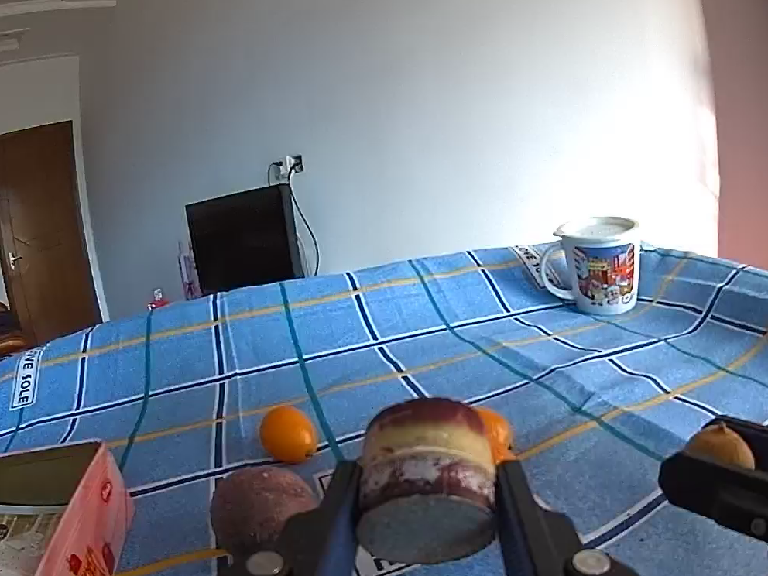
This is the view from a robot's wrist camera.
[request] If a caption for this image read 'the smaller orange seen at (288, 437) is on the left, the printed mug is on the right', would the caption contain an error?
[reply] no
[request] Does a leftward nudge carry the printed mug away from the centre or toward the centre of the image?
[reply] toward the centre
